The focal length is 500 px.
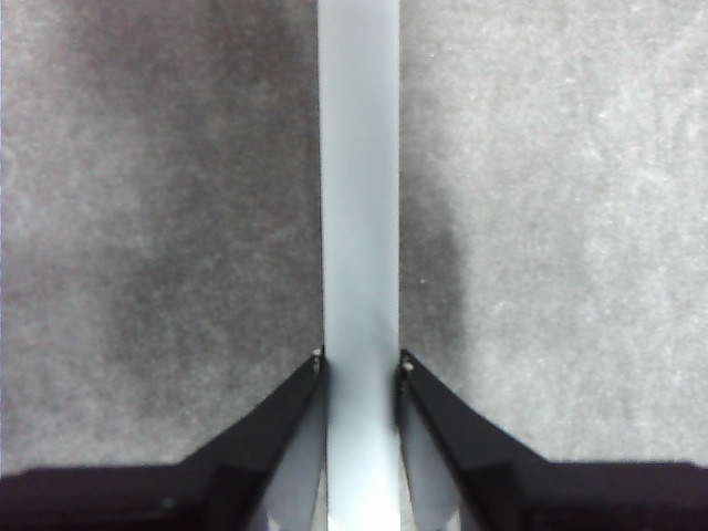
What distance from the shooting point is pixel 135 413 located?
0.426ft

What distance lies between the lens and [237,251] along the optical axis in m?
0.14

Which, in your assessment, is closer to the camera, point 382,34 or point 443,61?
point 382,34

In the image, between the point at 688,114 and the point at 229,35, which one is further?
the point at 688,114

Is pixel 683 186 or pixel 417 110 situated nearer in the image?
pixel 417 110

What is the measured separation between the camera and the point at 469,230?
15.6 centimetres

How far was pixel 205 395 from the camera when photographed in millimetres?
134

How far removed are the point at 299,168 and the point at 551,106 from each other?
0.09m

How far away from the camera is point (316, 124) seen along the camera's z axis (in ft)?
0.48

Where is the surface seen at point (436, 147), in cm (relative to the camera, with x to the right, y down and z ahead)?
(2.3, -3.7, 15.5)

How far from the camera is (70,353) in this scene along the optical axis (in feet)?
0.42

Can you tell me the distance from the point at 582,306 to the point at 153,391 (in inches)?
5.19

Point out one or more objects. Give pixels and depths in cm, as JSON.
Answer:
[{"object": "grey-blue handle", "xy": [360, 221], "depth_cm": 11.5}]

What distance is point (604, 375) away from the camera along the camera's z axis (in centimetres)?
16.5

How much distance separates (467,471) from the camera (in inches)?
2.98

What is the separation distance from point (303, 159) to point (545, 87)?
0.09 metres

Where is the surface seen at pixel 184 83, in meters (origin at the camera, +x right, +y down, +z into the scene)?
(-0.049, -0.050, 0.138)

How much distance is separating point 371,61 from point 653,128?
0.387 feet
